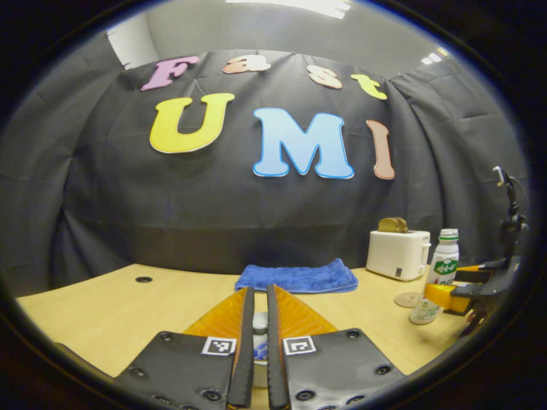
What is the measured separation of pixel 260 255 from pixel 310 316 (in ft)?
1.921

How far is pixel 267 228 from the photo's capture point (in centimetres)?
64.2

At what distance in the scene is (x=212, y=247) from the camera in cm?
62.1

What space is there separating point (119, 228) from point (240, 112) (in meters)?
0.773

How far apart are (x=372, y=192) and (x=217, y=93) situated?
34.41 inches

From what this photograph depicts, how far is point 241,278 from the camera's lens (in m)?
0.538

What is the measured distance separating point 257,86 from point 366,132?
23.30 inches

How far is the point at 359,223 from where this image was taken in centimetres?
68.8

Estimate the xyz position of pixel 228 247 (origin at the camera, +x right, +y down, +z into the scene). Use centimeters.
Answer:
(-16.1, 17.7, 62.8)

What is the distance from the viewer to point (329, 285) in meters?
0.488

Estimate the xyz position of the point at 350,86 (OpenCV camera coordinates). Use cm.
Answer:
(48.8, -81.0, 80.3)

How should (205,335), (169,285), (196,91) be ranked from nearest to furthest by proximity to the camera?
(205,335)
(169,285)
(196,91)

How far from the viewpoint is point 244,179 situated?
2.128 ft

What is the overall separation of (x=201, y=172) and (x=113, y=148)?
1.736 feet

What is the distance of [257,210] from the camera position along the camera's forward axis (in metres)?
0.643

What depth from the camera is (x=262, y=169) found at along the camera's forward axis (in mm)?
659

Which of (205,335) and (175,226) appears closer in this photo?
(205,335)

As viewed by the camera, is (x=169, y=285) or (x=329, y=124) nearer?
(x=169, y=285)

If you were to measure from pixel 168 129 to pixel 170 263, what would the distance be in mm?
651

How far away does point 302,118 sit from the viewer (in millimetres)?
713

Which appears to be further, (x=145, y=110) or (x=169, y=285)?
(x=145, y=110)

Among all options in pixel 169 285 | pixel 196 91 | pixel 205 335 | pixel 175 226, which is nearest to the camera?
pixel 205 335

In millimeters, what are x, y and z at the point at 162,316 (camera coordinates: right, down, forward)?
(-245, 287, 278)
